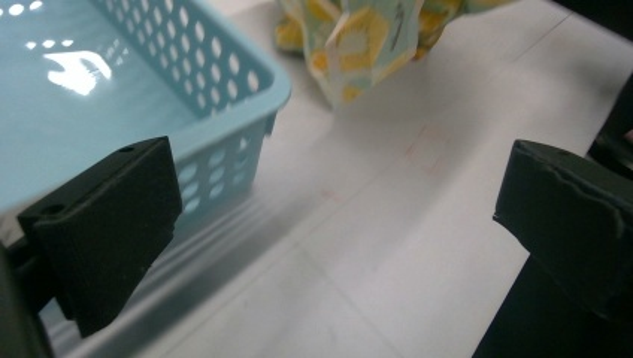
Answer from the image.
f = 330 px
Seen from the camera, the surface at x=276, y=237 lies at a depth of 19.0 cm.
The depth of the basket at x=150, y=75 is 23.4 cm.
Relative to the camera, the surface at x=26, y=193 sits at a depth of 16.9 cm.
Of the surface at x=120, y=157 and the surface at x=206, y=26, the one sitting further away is the surface at x=206, y=26.
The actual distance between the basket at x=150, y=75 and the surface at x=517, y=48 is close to 39.5 cm.
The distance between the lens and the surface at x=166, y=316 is 15.5 cm.
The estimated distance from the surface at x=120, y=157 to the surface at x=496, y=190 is 25.3 cm.
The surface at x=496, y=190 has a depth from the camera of 24.8 cm.
